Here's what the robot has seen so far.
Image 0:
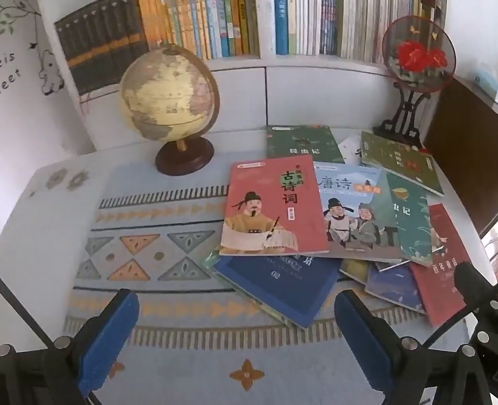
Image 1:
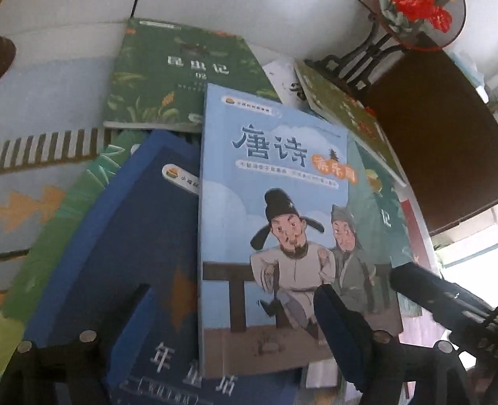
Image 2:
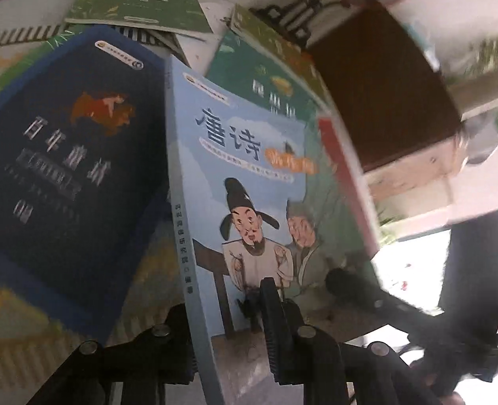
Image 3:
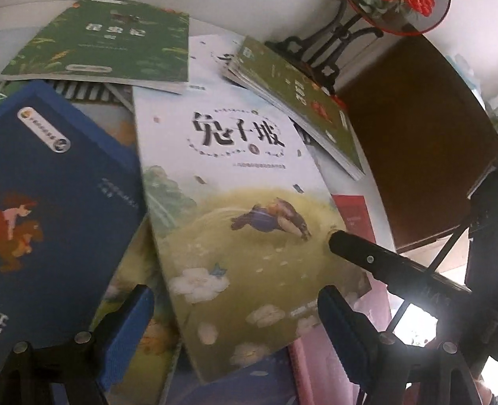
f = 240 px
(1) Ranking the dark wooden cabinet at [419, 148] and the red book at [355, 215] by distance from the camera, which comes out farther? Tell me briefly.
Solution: The dark wooden cabinet, by depth.
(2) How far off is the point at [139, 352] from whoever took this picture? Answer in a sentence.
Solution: It's 0.094 m away.
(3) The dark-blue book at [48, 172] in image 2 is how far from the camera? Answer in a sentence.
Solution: I'd estimate 0.116 m.
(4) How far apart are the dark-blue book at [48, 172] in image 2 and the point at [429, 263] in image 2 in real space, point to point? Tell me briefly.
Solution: approx 1.933 m
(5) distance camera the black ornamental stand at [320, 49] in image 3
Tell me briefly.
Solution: Roughly 0.343 m.
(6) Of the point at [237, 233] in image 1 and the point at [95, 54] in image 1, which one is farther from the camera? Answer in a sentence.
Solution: It's the point at [95, 54] in image 1.
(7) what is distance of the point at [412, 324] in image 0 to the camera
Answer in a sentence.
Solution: It's roughly 0.273 m from the lens.
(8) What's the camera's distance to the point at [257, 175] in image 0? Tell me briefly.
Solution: Estimated at 0.471 m.
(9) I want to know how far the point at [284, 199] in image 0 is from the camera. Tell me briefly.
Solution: Maybe 0.420 m.
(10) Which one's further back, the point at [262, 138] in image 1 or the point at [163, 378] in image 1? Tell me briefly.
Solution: Farther: the point at [262, 138] in image 1
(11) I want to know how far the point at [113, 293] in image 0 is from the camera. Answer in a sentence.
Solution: The point at [113, 293] in image 0 sits about 0.330 m away.
